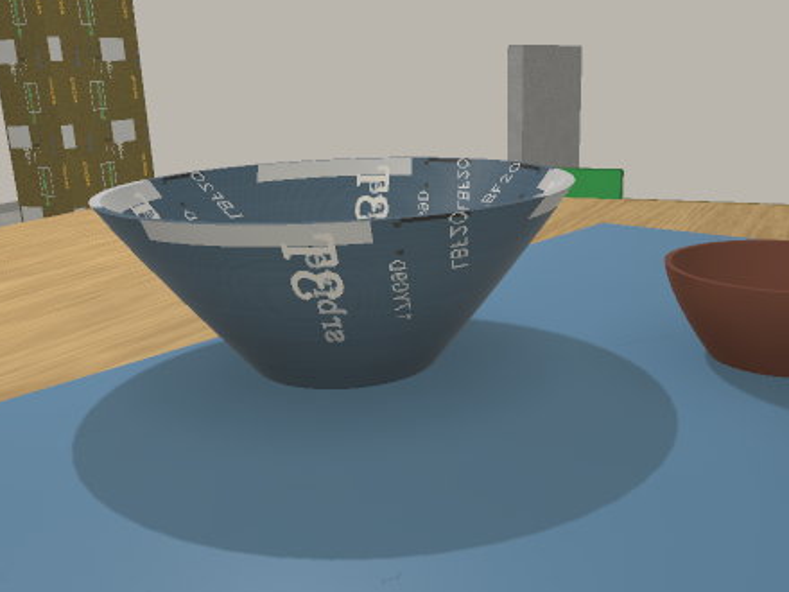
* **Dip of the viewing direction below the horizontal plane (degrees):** 15 deg
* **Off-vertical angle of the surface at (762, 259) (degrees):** 21 deg
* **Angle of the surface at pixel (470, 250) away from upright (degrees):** 36 deg
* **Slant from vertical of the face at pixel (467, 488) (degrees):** 90 deg
